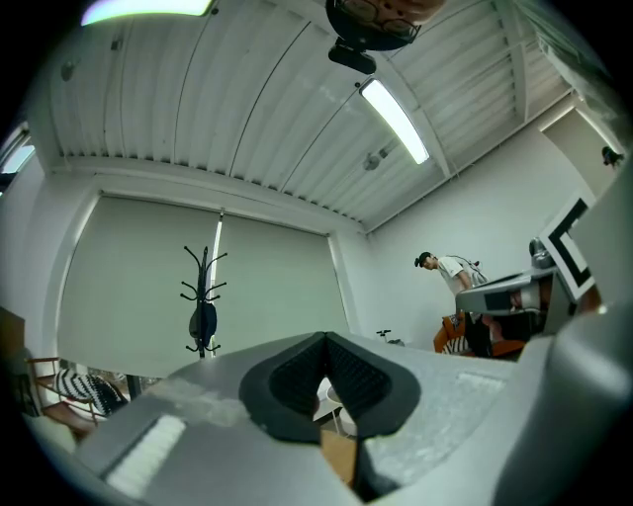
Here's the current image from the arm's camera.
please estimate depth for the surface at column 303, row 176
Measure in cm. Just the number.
182.2

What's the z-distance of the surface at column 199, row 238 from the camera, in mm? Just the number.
1363

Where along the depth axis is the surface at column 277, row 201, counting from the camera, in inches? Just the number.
75.2

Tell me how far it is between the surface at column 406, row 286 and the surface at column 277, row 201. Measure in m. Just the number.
2.491

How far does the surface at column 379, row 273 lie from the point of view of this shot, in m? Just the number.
2.810

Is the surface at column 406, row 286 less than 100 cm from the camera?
no

